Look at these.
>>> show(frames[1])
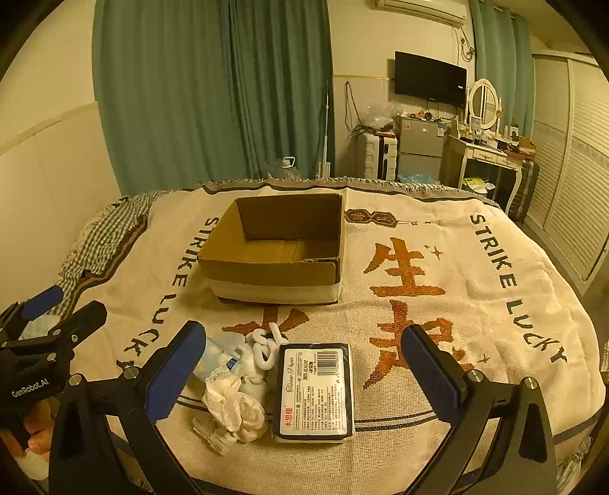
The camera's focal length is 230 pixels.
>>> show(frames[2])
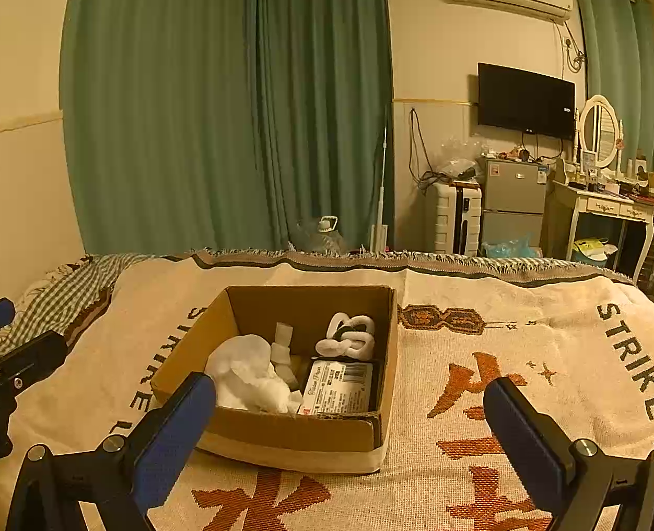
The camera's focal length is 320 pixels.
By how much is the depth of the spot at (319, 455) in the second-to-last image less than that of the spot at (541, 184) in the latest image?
52.0 inches
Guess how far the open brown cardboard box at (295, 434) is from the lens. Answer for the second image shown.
8.9 inches
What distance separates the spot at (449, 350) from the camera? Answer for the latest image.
15.8 inches
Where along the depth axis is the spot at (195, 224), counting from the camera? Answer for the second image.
58.1 inches
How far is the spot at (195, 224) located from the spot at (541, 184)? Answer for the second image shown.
74.2 inches
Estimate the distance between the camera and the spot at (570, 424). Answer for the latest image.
10.2 inches
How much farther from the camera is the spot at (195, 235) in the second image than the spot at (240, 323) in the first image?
43.9 inches
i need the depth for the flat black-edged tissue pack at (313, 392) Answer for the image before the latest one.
8.2 inches
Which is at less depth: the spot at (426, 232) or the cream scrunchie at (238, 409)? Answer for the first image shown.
the cream scrunchie at (238, 409)
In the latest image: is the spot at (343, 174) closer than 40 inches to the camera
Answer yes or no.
no
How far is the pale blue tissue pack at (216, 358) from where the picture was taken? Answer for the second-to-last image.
9.8 inches
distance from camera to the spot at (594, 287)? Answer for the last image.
17.8 inches
